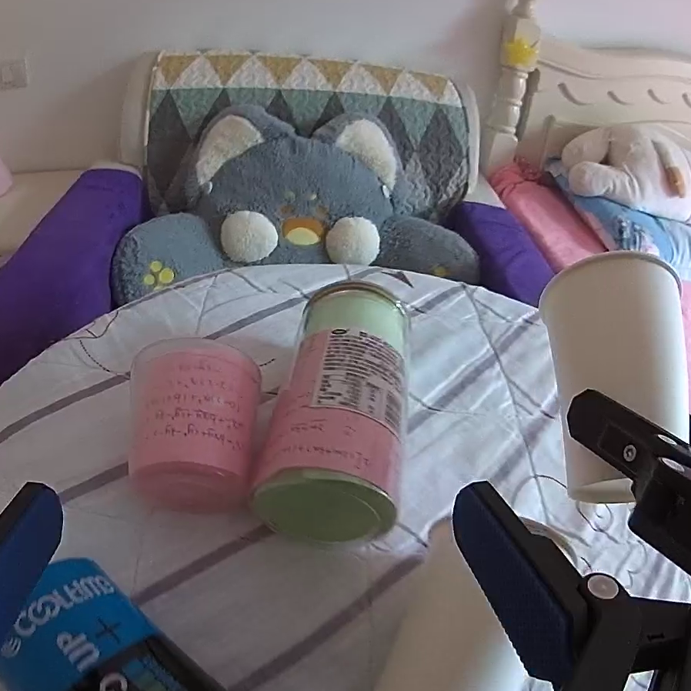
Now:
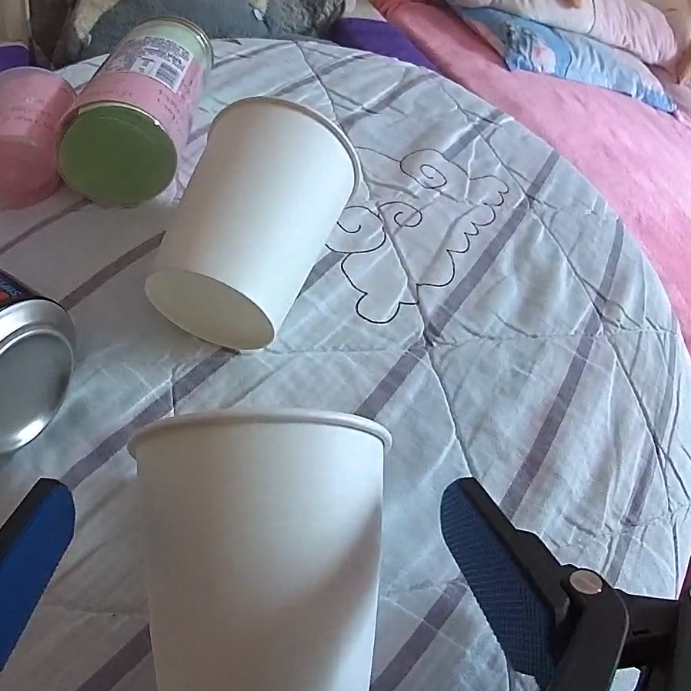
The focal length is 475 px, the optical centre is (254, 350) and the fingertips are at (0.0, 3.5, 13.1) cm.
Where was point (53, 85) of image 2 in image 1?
[238, 369]
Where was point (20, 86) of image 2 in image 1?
[204, 371]
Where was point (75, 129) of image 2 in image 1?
[288, 486]
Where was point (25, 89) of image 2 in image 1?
[210, 379]
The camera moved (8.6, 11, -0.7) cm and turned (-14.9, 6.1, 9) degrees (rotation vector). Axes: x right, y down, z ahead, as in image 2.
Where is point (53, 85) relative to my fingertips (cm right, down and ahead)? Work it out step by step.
Match in image 1: (238, 369)
Lens distortion: too large to triangulate
Depth: about 22.9 cm
Right of the camera: about -11.8 cm
Down from the camera: about -15.5 cm
From the fingertips = (right, down, depth) - fingertips = (-11.8, -15.5, 22.9) - (0.0, 3.5, 13.1) = (-11.8, -19.0, 9.8) cm
If I closed now, would that point be between the fingertips? no
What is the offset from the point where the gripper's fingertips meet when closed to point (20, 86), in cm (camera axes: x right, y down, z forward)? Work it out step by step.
Match in image 1: (204, 371)
Lens distortion: too large to triangulate
Depth: about 21.8 cm
Right of the camera: about -13.5 cm
Down from the camera: about -15.2 cm
From the fingertips = (right, down, depth) - fingertips = (-13.5, -15.2, 21.8) - (0.0, 3.5, 13.1) = (-13.5, -18.7, 8.7) cm
If I closed now, would that point be between the fingertips? no
